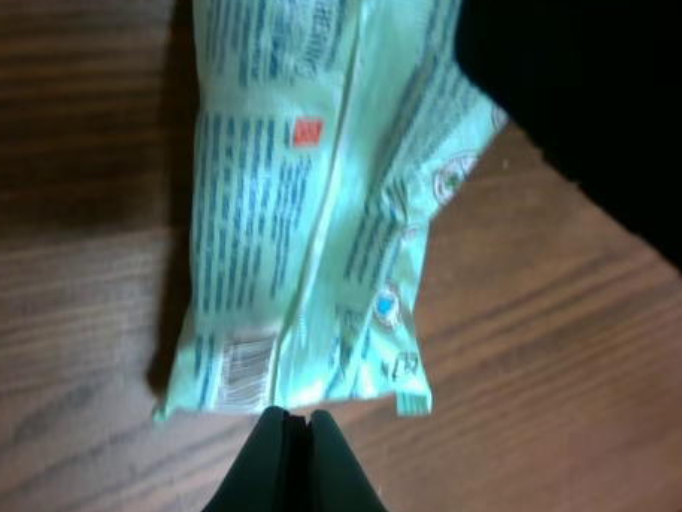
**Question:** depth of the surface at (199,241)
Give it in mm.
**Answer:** 93 mm

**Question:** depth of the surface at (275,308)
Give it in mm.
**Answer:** 106 mm

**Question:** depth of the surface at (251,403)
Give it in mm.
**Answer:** 118 mm

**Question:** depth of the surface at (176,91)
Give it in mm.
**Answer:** 103 mm

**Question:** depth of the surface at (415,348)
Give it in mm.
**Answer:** 126 mm

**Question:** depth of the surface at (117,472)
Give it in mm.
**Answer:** 134 mm

